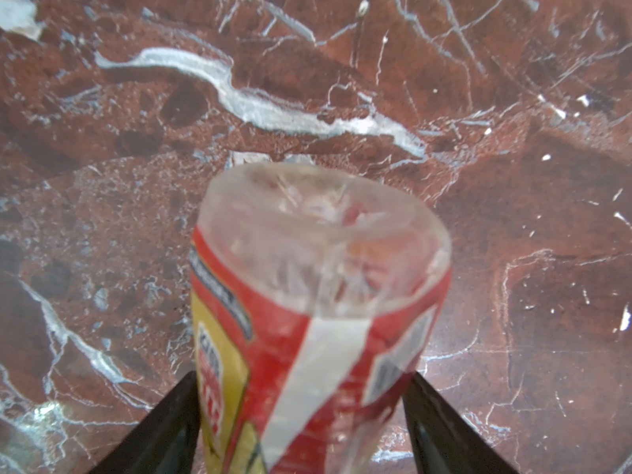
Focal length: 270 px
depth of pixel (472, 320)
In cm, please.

Pixel (472, 320) sits about 13.4 centimetres away.

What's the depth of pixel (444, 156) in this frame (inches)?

Maybe 4.5 inches.

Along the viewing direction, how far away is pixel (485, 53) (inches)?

About 4.3 inches from the camera.

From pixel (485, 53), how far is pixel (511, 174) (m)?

0.048 metres

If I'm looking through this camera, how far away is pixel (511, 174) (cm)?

12.1 centimetres or so.

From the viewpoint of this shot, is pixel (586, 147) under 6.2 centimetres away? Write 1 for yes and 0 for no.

0

